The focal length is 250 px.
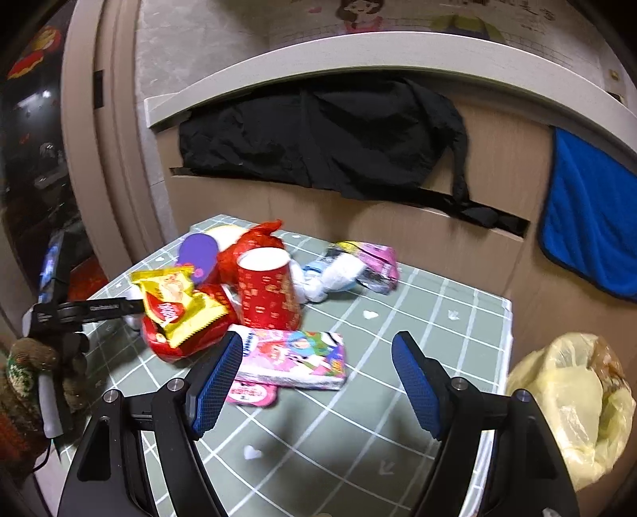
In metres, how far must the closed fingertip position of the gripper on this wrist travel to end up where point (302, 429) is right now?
0.11

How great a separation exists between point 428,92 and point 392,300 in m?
0.27

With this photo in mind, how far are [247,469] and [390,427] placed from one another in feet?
0.41

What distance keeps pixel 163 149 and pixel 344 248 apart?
699 mm

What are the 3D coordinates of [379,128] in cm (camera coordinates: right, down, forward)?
(8.0, -18.2, 27.0)

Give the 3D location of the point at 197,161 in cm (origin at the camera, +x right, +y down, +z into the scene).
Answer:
(-29.6, -26.8, 51.1)

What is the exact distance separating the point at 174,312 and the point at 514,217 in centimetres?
40.8

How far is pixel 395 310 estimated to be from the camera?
0.29 m

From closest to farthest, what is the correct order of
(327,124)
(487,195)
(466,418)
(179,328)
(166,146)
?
(466,418)
(179,328)
(487,195)
(327,124)
(166,146)

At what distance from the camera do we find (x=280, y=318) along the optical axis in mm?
240

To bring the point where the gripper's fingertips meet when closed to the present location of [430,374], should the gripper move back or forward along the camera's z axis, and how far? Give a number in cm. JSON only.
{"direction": "back", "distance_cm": 5.0}

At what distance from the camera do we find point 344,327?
27.0 centimetres

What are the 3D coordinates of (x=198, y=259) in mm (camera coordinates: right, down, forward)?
(-167, -13, 316)

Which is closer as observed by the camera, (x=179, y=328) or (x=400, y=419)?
(x=400, y=419)

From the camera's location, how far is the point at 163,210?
2.351 ft

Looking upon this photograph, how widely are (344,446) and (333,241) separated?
0.33m

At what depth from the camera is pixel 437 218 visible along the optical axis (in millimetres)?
300

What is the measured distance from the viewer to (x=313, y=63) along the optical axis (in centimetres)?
24.6

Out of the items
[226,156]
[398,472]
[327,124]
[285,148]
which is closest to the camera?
[398,472]

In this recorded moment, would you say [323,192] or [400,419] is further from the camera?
[323,192]

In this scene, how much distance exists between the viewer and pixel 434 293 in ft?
0.98

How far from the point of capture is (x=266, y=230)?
1.049ft

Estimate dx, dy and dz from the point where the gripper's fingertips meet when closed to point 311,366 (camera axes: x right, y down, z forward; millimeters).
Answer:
(-6, 46, 67)

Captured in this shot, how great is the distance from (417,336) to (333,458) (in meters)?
0.16

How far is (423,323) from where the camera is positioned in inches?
10.40

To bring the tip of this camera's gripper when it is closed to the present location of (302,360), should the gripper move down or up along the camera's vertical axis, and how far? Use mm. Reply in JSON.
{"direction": "down", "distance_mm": 42}
